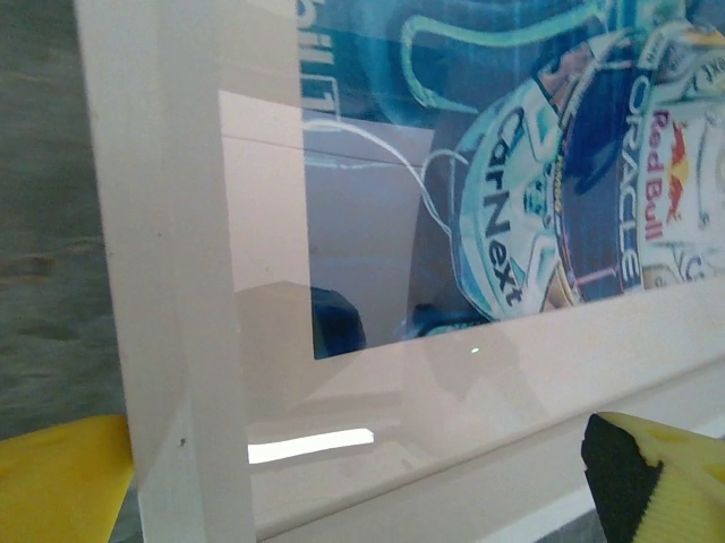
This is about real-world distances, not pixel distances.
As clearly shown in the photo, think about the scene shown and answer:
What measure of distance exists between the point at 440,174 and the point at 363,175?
0.026 m

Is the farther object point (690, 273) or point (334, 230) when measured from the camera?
point (690, 273)

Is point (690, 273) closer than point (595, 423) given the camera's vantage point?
No

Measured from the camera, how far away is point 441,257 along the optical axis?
14.0 cm

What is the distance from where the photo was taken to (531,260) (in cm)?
15.6

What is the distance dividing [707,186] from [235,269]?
0.213m

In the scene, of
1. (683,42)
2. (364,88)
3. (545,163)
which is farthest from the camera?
(683,42)

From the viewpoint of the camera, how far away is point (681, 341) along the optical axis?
0.206m

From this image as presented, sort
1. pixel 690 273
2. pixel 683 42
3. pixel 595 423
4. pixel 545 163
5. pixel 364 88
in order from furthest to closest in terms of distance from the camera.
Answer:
pixel 690 273 → pixel 683 42 → pixel 545 163 → pixel 364 88 → pixel 595 423

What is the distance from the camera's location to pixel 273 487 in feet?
0.399

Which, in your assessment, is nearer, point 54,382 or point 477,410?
point 54,382

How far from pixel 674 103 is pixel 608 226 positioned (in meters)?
0.062

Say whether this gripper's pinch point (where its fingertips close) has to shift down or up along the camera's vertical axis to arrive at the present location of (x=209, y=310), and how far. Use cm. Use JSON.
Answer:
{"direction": "up", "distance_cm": 2.6}

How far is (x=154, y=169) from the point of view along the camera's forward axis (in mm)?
97

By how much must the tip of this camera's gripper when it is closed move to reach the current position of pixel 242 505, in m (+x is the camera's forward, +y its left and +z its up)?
(0.017, 0.030, -0.024)

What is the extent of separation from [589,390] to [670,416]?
4.9cm

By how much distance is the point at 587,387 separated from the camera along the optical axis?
0.586 ft

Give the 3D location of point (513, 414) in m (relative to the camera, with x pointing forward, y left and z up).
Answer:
(0.161, -0.057, -0.052)

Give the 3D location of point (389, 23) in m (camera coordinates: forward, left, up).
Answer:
(0.122, -0.009, 0.069)

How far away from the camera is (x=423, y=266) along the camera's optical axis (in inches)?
5.41

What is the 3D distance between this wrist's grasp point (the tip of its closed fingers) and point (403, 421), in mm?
50

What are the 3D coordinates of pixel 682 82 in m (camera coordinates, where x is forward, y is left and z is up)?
(0.183, -0.135, 0.079)

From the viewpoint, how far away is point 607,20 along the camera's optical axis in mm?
159

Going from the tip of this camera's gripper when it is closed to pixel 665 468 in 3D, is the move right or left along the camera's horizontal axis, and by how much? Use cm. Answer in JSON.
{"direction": "right", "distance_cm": 4.7}

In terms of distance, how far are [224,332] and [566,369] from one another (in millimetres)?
132

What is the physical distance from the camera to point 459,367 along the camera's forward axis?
0.484 ft

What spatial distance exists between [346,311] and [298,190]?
0.036m
